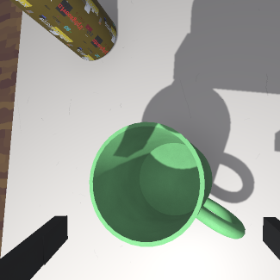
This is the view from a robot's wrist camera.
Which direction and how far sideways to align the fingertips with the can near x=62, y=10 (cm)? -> Something like 10.0 cm to the left.
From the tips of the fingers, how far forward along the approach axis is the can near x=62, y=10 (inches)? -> That'd be 3.8 in.
